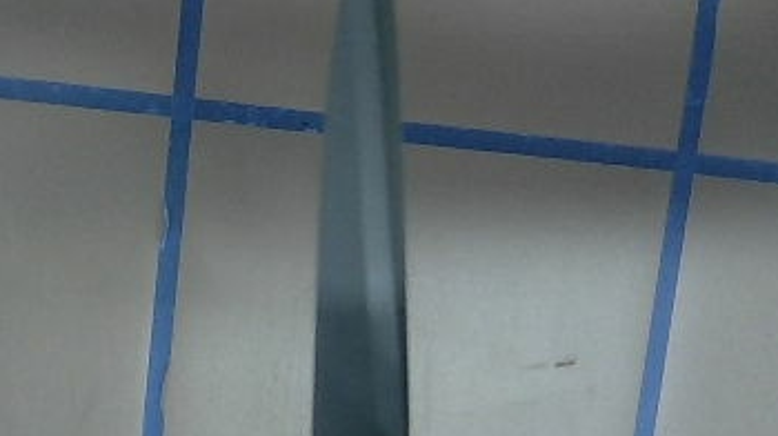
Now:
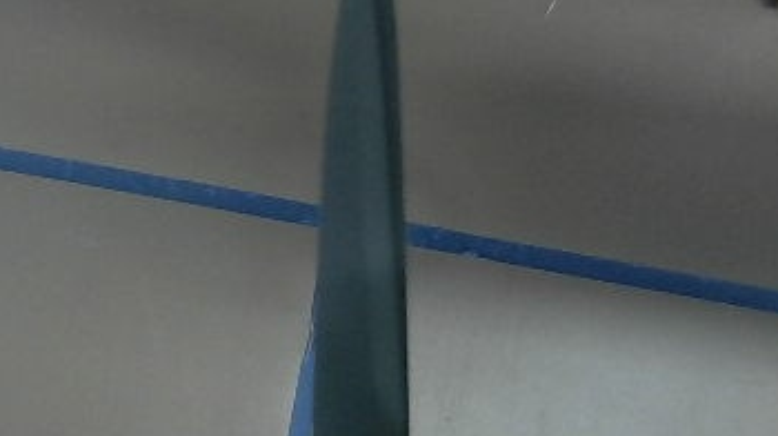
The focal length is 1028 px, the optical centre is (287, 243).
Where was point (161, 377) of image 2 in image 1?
[22, 276]
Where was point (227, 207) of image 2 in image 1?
[73, 103]
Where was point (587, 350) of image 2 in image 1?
[427, 213]
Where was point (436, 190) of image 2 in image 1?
[273, 71]
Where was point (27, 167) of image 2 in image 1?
out of view
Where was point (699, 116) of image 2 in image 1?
out of view
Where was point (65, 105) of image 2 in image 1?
out of view
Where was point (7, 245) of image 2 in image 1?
out of view
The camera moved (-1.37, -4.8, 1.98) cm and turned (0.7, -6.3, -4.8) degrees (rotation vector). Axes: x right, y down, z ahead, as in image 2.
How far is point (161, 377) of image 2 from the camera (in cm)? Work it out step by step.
In image 1: (22, 276)
Lens distortion: small
With the camera's turn undone = (22, 276) rotated by (-0.7, 6.3, 4.8) degrees = (137, 271)
Disparity in y = 271 − 377 = -106 px
Pixels from centre = 271 − 243 = 28 px
Depth = (focal length × move down − pixels from centre × move ahead) ÷ disparity = (1028 × (-4.8) − 28 × 1.98) ÷ (-106) = (-4934.4 − 55.44) ÷ (-106) = -4989.84 ÷ (-106) = 47.1 cm
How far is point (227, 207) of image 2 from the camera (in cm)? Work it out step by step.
In image 1: (73, 103)
Lens distortion: small
With the camera's turn undone = (73, 103) rotated by (-0.7, 6.3, 4.8) degrees = (201, 105)
Disparity in y = 105 − 207 = -102 px
Pixels from centre = 105 − 243 = -138 px
Depth = (focal length × move down − pixels from centre × move ahead) ÷ disparity = (1028 × (-4.8) − (-138) × 1.98) ÷ (-102) = (-4934.4 − (-273.24)) ÷ (-102) = -4661.16 ÷ (-102) = 45.7 cm
